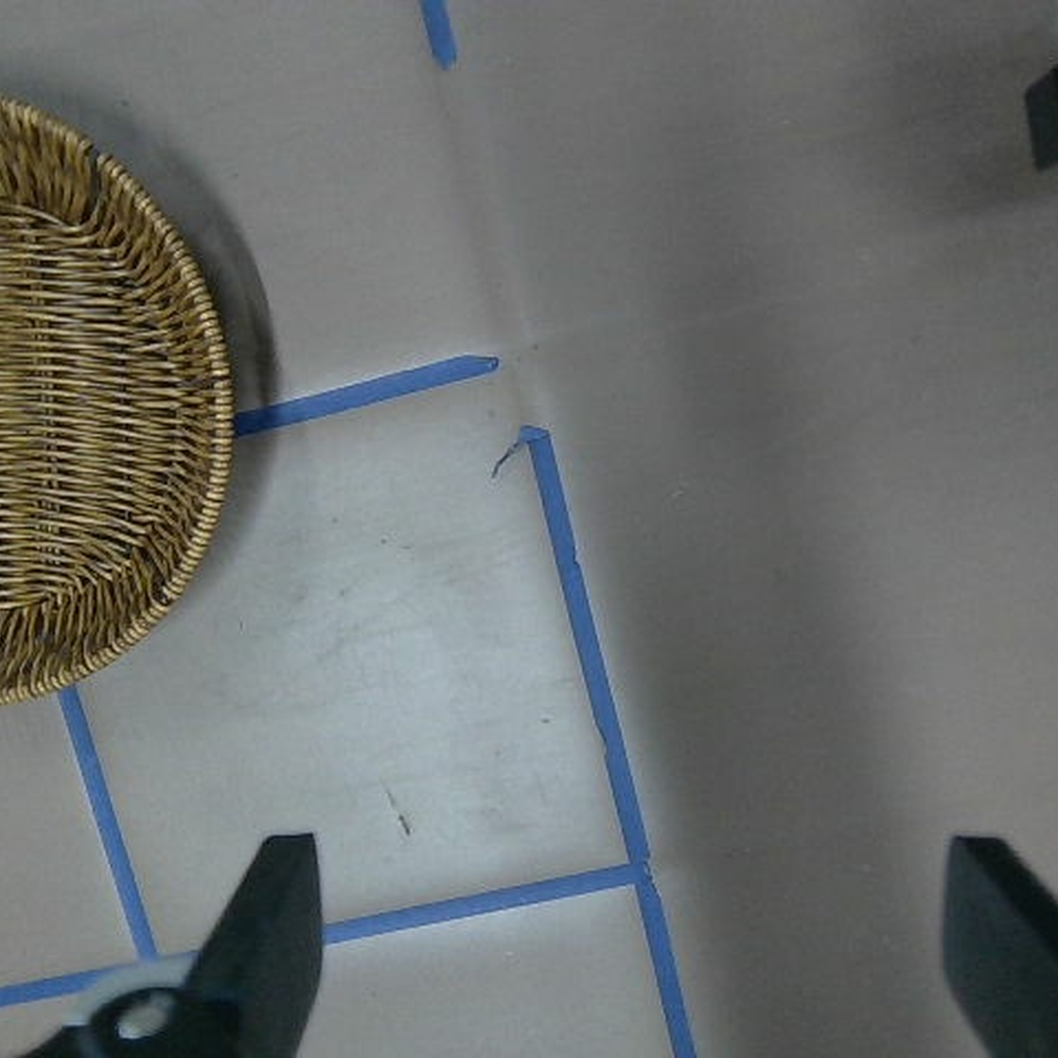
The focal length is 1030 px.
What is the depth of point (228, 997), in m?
0.104
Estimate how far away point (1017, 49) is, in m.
0.396
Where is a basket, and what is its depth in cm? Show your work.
Pixel: (7, 292)
Opposite edges: (23, 106), (23, 697)
Span in the image = 697 − 106 = 591 px
Real span ≈ 23.0 cm
Distance from the camera = focal length × real span / span in the image = 1030 × 23.0 / 591 = 40.1 cm
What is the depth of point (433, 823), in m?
0.461
